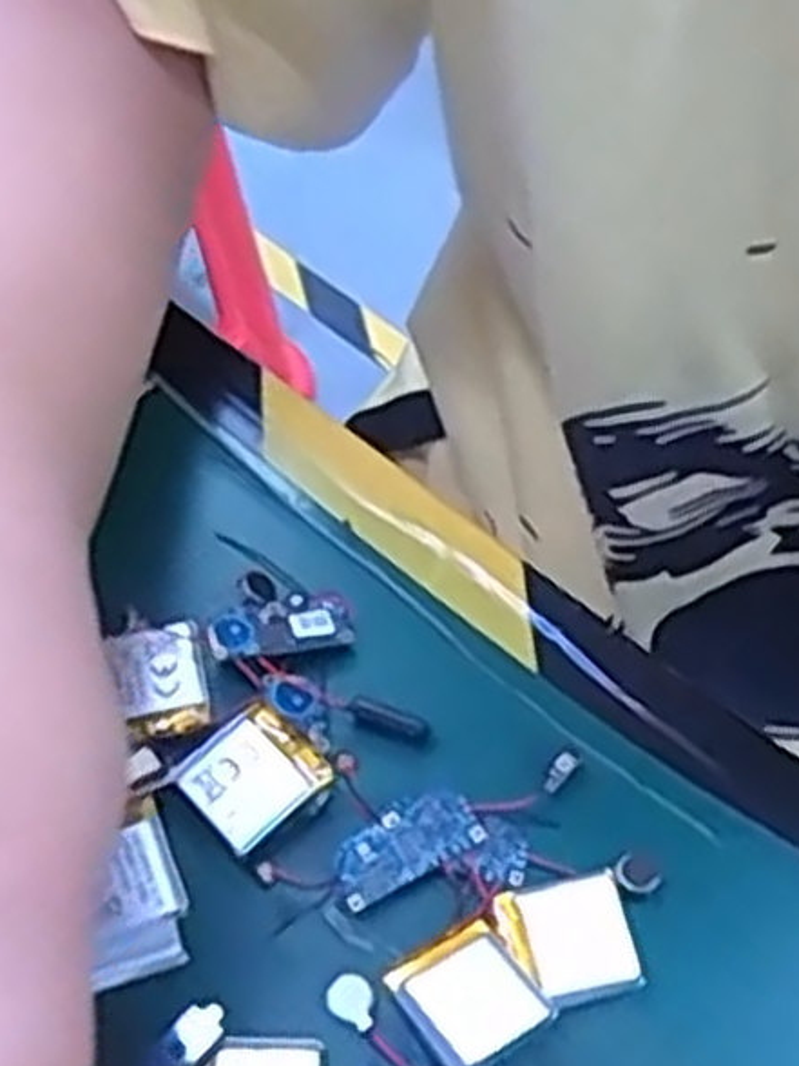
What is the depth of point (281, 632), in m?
0.28
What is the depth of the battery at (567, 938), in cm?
25.5
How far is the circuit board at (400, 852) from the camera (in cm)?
26.3
